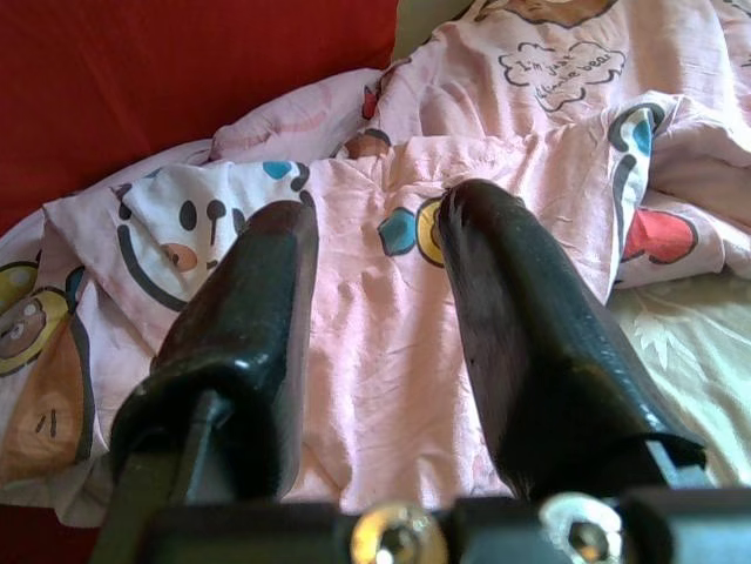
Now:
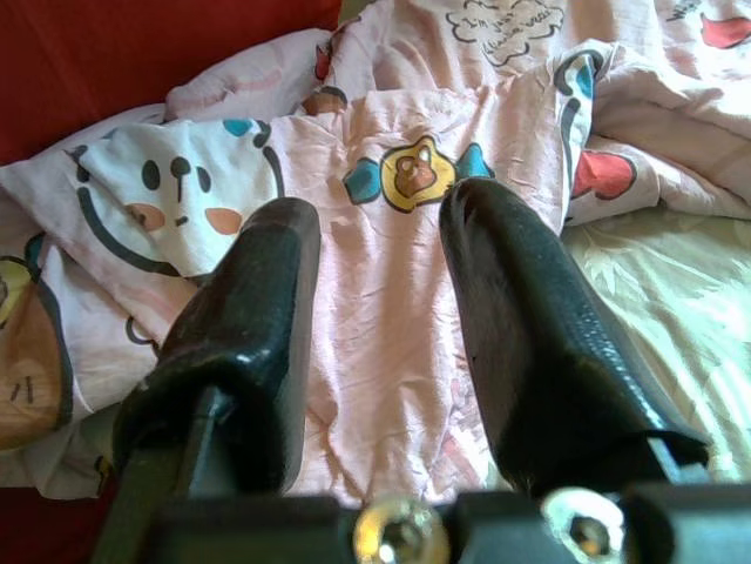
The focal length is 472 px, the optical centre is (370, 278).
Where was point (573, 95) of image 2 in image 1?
[628, 152]
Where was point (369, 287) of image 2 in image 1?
[395, 344]
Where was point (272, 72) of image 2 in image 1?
[318, 113]
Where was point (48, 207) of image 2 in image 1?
[90, 242]
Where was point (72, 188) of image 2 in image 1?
[113, 225]
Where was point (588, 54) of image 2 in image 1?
[647, 108]
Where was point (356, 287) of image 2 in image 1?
[382, 343]
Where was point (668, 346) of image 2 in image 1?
[729, 437]
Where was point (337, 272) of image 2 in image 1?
[364, 325]
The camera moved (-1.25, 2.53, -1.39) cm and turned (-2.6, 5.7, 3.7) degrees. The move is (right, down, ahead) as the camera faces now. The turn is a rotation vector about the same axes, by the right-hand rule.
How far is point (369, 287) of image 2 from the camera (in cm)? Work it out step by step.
Same point in image 1: (395, 344)
Lens distortion: small
Without the rotation = (395, 344) rotated by (2.6, -5.7, -3.7) degrees = (352, 322)
Shift in y = 322 - 287 = 35 px
Pixels from centre = 322 - 278 = 44 px
Depth = (focal length * move down - pixels from centre * move ahead) / shift = (472 * 2.53 - 44 * (-1.39)) / 35 = (1194.16 - (-61.16)) / 35 = 1255.32 / 35 = 35.9 cm
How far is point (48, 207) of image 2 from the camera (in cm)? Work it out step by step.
Same point in image 1: (90, 242)
Lens distortion: small
Without the rotation = (90, 242) rotated by (2.6, -5.7, -3.7) degrees = (18, 238)
Shift in y = 238 - 207 = 31 px
Pixels from centre = 238 - 278 = -40 px
Depth = (focal length * move down - pixels from centre * move ahead) / shift = (472 * 2.53 - (-40) * (-1.39)) / 31 = (1194.16 - 55.6) / 31 = 1138.56 / 31 = 36.7 cm
